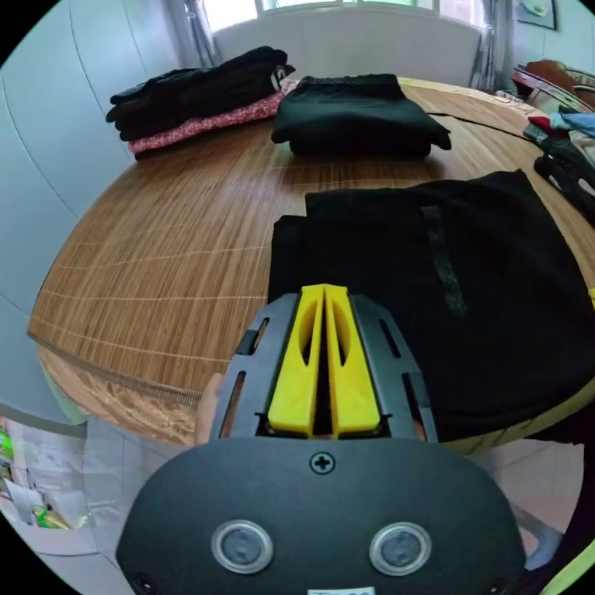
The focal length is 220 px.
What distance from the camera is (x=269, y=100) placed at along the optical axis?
65.3cm

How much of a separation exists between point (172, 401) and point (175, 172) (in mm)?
761

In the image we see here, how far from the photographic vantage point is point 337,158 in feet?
1.642

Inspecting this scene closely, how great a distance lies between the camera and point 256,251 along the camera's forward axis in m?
0.376

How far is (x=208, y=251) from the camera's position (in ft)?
1.312

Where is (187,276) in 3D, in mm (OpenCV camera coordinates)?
(-203, -38, 378)

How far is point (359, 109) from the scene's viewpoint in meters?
0.433

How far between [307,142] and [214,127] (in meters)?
0.574

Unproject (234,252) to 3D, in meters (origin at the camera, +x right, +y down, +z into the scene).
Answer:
(-0.113, -0.080, 0.384)

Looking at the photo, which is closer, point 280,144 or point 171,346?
point 171,346

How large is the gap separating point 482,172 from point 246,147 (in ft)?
2.434

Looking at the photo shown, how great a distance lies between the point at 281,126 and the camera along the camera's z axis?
1.433ft

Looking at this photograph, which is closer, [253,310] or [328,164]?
[253,310]

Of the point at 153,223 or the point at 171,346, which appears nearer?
the point at 171,346

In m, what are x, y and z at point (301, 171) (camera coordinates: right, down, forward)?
(0.005, -0.312, 0.493)

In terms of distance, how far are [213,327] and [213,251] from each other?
15.8 centimetres

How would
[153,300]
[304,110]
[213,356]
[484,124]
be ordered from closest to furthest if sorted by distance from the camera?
[213,356]
[153,300]
[304,110]
[484,124]

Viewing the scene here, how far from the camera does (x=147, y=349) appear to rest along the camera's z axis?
1.036 ft

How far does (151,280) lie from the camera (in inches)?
15.53

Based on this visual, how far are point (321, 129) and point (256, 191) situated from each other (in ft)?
0.719

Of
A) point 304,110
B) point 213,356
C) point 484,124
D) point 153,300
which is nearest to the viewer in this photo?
point 213,356

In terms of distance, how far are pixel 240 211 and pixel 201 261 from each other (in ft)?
0.462

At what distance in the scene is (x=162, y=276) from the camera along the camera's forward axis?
0.394m
